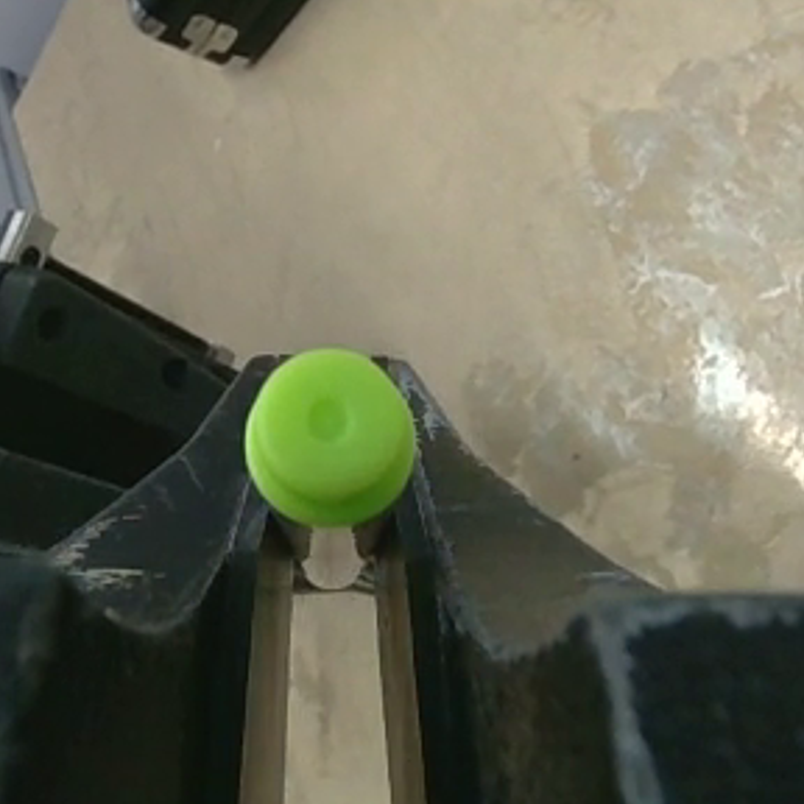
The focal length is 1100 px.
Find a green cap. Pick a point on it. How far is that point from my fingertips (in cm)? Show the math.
Where the fingertips would meet: pixel (335, 381), depth ≈ 14.9 cm
Green cap: pixel (333, 439), depth ≈ 8.1 cm
Forward = object depth − fingertip depth = 8.1 − 14.9 = -6.8 cm
Right of the fingertips ≈ 0.0 cm
Down from the fingertips ≈ -0.4 cm
Straight-line distance = √(forward² + right² + down²) = √((-6.8)² + 0.0² + (-0.4)²) = 6.8 cm
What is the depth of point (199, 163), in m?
0.521
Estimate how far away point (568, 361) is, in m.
0.307
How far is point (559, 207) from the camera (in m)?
0.325
